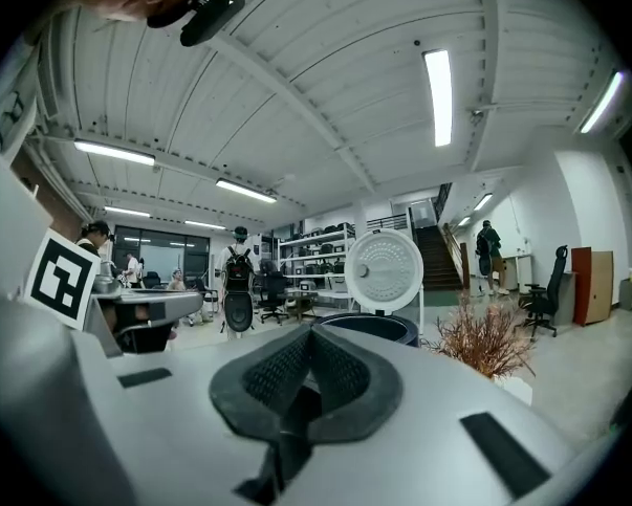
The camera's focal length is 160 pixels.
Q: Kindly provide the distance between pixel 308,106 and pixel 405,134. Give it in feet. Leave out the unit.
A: 4.6
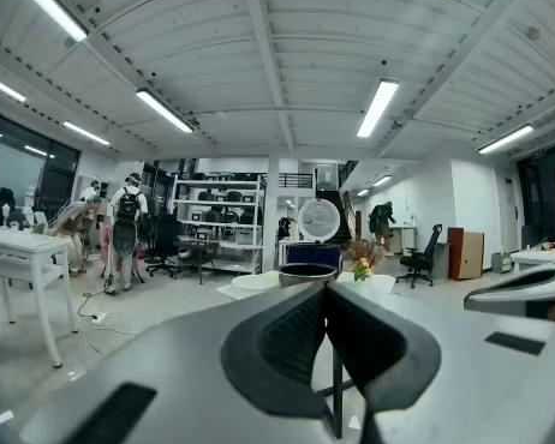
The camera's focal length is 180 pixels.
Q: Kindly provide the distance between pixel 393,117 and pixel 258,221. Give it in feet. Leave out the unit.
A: 10.7
